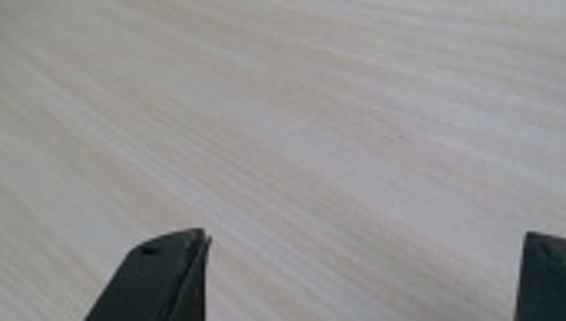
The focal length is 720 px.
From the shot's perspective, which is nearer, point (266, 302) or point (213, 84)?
point (266, 302)

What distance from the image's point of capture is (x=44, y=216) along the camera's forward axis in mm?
241

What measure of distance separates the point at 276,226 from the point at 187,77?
0.243 feet

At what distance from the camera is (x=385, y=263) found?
168mm

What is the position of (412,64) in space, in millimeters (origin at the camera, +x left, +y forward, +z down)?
(-35, 197, -25)

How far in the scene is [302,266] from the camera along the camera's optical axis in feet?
0.588

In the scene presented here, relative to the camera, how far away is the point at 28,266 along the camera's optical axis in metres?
0.232

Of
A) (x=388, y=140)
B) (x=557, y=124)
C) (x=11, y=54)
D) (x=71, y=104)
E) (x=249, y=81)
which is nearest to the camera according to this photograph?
(x=557, y=124)

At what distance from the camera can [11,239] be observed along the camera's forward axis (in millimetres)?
244

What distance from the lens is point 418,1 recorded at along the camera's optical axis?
20.8cm

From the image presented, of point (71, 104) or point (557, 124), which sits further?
point (71, 104)

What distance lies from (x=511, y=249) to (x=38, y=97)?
197 millimetres

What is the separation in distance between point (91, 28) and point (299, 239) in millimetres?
149

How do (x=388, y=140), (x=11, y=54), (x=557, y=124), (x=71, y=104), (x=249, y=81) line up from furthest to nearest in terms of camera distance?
(x=11, y=54) → (x=71, y=104) → (x=249, y=81) → (x=388, y=140) → (x=557, y=124)

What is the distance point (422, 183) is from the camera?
175mm

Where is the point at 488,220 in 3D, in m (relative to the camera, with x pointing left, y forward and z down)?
(-0.046, 0.162, 0.014)

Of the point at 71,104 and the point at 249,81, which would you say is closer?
the point at 249,81

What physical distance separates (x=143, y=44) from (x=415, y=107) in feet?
0.383

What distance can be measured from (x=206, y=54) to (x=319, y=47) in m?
0.044

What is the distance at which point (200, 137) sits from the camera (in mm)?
224

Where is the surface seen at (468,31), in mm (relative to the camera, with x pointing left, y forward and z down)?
(-49, 194, -34)

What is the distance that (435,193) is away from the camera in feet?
0.564

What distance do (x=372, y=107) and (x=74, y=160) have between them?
11.0 cm
